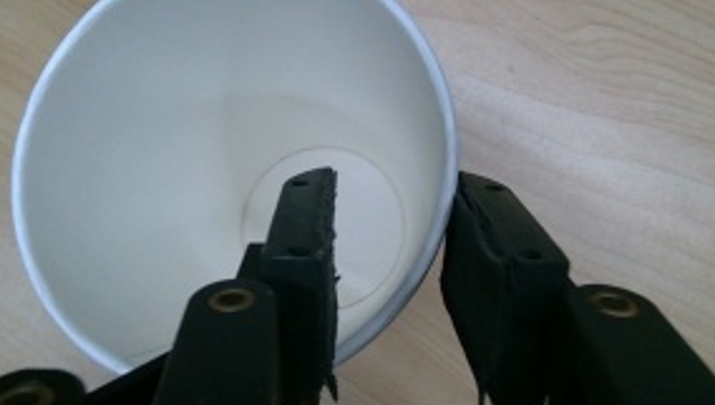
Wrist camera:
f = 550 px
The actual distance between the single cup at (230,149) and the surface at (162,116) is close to 3.0 cm.
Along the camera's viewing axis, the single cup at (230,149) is 17.4 cm out.
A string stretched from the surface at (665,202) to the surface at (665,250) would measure 1.9 cm.
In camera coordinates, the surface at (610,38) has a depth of 22.4 cm.
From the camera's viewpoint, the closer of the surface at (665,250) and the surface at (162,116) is the surface at (162,116).
